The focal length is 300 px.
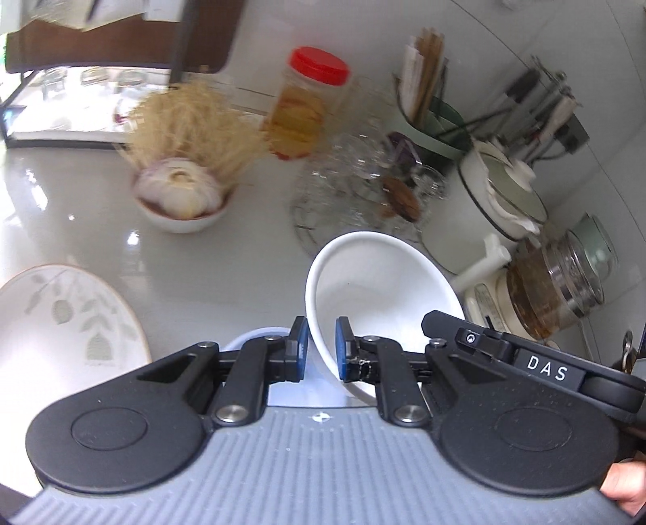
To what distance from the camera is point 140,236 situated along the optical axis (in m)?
0.29

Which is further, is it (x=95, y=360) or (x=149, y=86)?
(x=149, y=86)

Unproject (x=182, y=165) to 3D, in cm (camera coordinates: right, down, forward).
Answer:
(-12.6, -8.0, 24.3)

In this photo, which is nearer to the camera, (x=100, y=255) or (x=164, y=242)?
(x=100, y=255)

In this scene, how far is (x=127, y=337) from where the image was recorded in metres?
0.20

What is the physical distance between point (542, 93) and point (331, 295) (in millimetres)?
561

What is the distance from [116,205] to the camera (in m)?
0.29

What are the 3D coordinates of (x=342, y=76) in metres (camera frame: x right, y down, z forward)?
(0.027, -0.252, 0.375)

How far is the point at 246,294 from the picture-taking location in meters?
0.32

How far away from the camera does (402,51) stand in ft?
1.34

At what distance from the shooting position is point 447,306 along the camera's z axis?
0.637 ft

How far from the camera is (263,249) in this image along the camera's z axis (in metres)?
0.36

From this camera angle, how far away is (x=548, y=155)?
2.054ft

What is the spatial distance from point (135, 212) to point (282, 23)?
337mm

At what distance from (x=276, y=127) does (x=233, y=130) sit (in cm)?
14.9

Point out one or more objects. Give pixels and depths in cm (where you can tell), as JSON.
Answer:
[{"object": "red-lidded jar", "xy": [311, 105], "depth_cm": 40.2}, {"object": "plain white bowl", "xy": [384, 282], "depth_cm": 20.8}, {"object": "leaf-patterned plate", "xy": [61, 323]}]

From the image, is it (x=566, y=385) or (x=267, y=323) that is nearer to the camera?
(x=566, y=385)

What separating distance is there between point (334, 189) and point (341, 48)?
26.2cm
